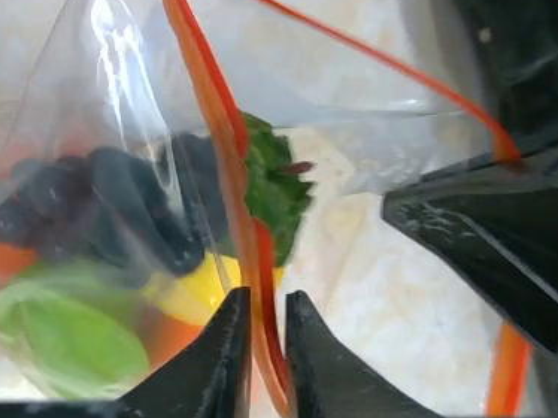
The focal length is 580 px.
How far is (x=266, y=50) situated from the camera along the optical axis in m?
0.395

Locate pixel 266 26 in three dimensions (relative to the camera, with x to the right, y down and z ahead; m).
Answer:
(-0.009, -0.123, 0.396)

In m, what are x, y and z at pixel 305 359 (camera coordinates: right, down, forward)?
(0.004, 0.026, 0.099)

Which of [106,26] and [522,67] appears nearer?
[106,26]

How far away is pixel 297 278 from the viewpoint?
1.294ft

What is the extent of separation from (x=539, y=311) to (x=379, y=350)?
0.254m

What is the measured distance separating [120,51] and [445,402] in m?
0.346

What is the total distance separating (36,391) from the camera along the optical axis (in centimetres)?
31.1

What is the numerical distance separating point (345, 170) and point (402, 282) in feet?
0.313

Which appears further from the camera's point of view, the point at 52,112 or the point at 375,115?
the point at 375,115

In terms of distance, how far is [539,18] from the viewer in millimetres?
391

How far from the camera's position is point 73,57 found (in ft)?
1.099

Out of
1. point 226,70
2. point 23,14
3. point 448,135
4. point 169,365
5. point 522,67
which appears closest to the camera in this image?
point 169,365

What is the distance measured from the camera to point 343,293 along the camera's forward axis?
412 millimetres

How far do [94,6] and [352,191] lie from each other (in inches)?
8.21

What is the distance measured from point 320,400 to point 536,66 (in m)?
0.385

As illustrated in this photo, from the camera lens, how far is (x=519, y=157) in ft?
0.556

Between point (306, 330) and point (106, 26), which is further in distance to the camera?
point (106, 26)

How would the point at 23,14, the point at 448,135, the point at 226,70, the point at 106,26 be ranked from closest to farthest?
1. the point at 23,14
2. the point at 106,26
3. the point at 226,70
4. the point at 448,135

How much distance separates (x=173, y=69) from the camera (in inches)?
14.06

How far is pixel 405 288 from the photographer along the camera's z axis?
0.438m

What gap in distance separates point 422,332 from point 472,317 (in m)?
0.053

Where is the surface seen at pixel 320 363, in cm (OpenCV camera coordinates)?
(0.7, 2.6, 9.6)
